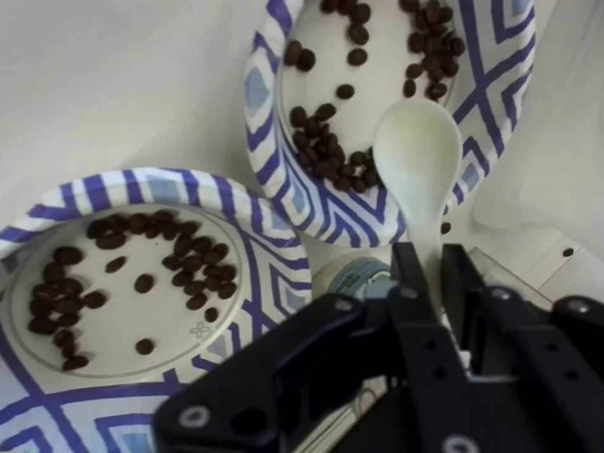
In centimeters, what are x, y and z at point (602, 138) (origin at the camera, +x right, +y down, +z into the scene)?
(21.6, -6.4, 31.5)

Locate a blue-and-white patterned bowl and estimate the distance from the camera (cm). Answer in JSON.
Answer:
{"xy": [493, 70], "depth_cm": 22.7}

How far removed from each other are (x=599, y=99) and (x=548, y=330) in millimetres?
269

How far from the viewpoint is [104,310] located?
22.7 centimetres

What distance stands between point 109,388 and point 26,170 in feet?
0.391

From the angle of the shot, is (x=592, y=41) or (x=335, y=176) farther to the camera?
(x=592, y=41)

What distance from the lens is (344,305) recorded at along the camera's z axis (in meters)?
0.118

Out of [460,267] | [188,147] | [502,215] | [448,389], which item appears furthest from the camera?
[502,215]

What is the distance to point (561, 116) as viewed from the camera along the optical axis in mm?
295

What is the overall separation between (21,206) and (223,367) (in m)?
0.137

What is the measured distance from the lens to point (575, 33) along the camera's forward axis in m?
0.270

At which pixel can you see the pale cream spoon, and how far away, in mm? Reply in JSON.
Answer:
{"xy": [418, 151], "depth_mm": 192}

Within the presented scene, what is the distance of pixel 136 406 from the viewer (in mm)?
249

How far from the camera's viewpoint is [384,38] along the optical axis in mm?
225

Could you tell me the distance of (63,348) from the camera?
0.226 metres

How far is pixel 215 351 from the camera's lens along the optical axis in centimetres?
25.5

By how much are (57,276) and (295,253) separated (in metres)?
0.101

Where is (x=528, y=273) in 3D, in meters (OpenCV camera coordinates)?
(0.195, 0.040, 0.382)

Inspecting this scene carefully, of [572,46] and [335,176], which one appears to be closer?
[335,176]
